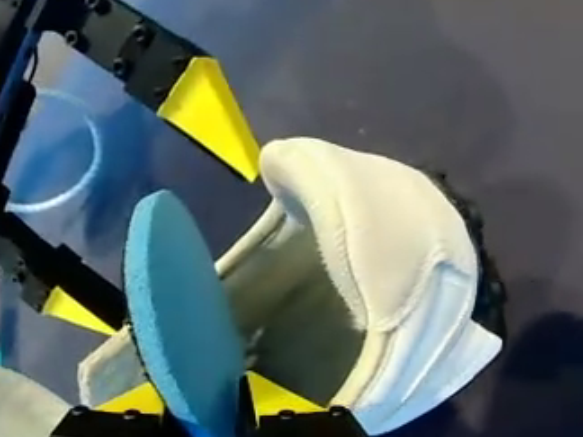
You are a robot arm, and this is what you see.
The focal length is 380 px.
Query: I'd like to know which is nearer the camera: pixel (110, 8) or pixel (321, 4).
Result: pixel (110, 8)
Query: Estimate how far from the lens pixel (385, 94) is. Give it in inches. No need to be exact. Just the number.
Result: 8
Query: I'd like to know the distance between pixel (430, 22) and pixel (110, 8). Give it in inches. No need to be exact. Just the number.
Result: 8
